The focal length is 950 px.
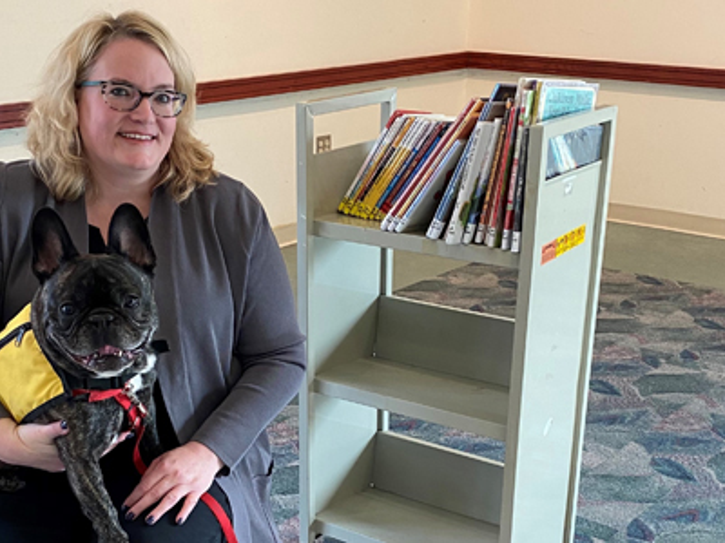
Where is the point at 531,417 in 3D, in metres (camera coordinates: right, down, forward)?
(0.34, 0.29, 1.92)

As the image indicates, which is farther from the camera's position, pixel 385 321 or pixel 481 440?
pixel 481 440

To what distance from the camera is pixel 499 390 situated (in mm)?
2070

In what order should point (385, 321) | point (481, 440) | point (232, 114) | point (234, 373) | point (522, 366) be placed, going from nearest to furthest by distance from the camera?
1. point (234, 373)
2. point (522, 366)
3. point (385, 321)
4. point (481, 440)
5. point (232, 114)

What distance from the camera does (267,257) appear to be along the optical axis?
5.05ft

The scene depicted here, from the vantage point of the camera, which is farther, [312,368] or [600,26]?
[600,26]

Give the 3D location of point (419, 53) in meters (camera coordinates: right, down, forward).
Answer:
(0.33, -1.28, 5.62)

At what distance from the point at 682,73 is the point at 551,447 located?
3.62 meters

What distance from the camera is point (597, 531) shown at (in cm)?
243

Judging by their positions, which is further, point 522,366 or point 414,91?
point 414,91

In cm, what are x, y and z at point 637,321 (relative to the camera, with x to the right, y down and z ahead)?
(111, 20, 391)

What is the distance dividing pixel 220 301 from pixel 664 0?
14.3 feet

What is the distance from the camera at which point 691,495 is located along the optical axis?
2.61 metres

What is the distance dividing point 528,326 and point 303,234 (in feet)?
1.67

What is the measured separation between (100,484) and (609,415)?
6.99 feet

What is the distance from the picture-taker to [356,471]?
7.51ft

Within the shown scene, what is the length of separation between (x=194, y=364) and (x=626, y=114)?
4456mm

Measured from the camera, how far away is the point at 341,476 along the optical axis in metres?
2.24

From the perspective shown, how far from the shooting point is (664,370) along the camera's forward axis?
344 centimetres

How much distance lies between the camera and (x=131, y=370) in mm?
1290

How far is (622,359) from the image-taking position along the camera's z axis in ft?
11.6

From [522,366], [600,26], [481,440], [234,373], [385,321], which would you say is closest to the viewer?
[234,373]

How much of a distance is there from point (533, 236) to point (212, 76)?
2.95m
